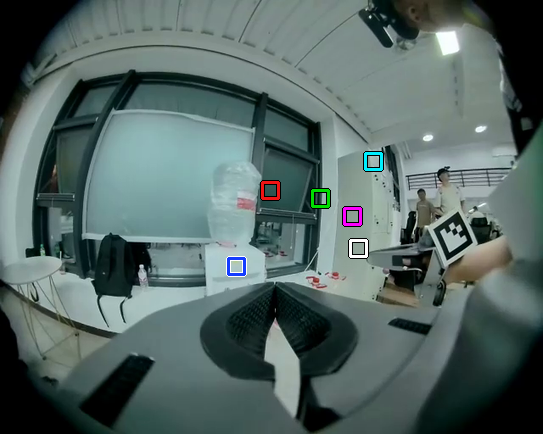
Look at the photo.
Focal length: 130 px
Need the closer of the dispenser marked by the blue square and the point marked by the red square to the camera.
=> dispenser marked by the blue square
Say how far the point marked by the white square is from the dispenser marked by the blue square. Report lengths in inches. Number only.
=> 46.9
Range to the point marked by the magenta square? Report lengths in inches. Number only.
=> 49.1
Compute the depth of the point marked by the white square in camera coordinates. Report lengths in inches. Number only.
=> 45.3
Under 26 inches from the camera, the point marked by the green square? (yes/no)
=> no
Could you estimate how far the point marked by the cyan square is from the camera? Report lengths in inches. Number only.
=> 43.9
